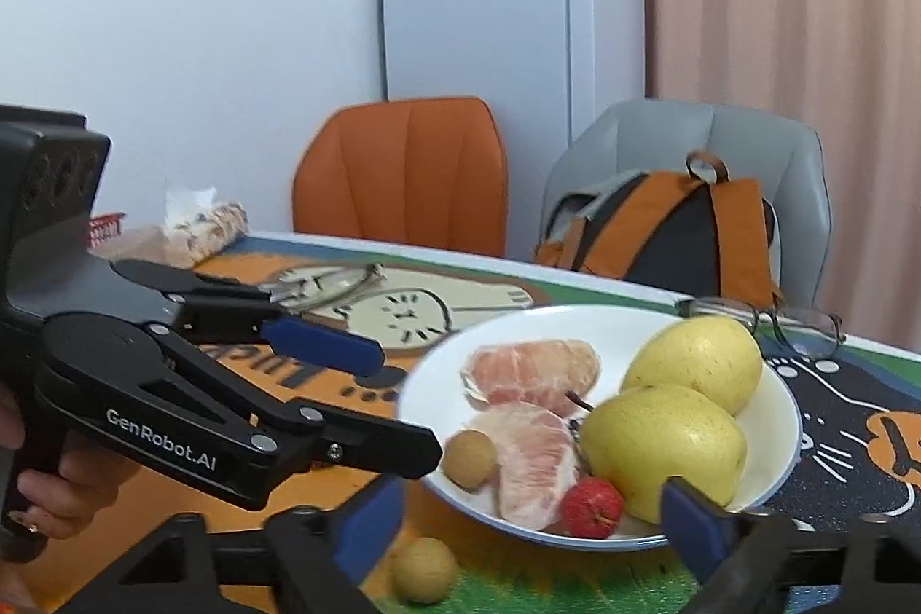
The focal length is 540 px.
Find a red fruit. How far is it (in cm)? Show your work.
Location: (593, 504)
Opposite edges: (560, 508), (622, 508)
Size in the image = 622 − 560 = 62 px
Physical size ≈ 2.5 cm
Distance = focal length × physical size ÷ size in the image = 540 × 2.5 ÷ 62 = 21.8 cm
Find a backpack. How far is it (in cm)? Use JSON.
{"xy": [690, 234], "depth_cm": 69.4}
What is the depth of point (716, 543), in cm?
10.2
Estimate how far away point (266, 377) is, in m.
0.364
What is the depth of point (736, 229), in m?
0.663
